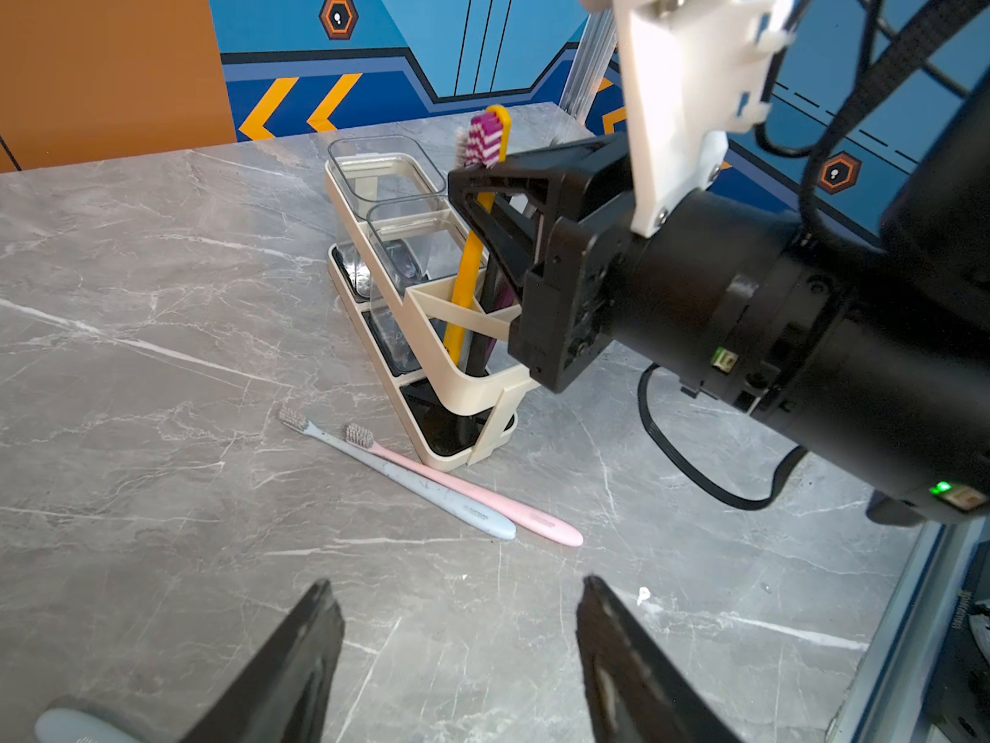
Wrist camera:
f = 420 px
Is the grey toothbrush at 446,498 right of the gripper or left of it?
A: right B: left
B: left
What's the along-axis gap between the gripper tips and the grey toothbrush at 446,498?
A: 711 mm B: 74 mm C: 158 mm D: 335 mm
C: 158 mm
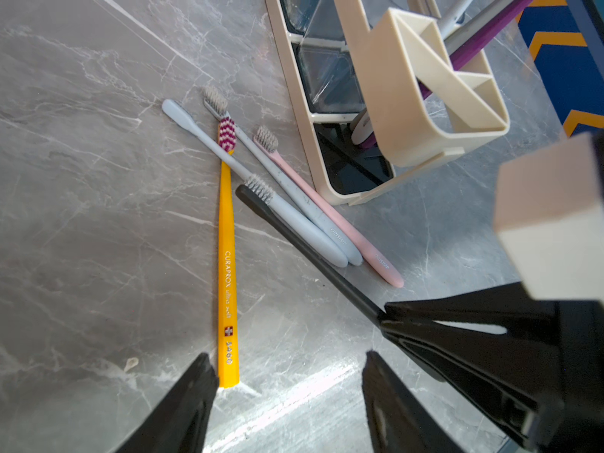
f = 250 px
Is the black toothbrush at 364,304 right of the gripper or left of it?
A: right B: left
A: right
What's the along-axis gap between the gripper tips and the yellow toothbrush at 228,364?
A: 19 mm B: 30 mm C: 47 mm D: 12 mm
C: 47 mm
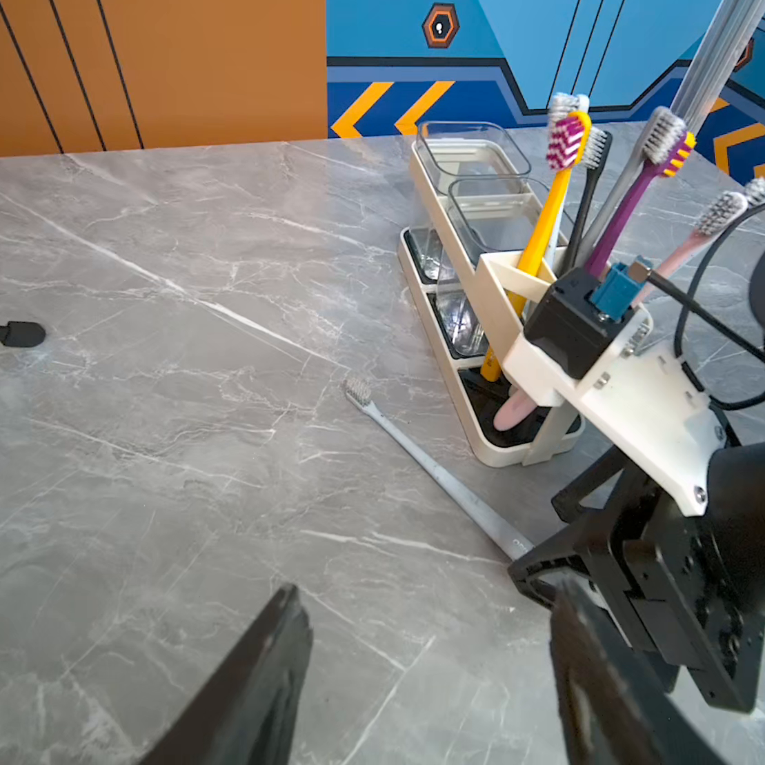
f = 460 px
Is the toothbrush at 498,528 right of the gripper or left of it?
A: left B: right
B: right
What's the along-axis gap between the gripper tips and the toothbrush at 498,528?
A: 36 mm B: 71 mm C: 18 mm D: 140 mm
D: 140 mm
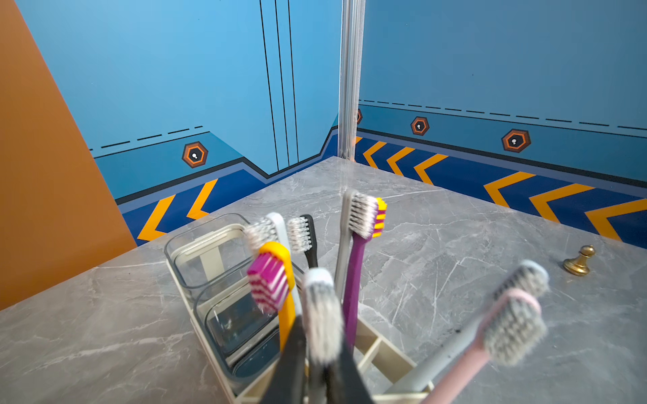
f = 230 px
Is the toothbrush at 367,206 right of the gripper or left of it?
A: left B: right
B: right
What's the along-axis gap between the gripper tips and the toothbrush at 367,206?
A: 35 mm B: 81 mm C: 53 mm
A: 35 mm
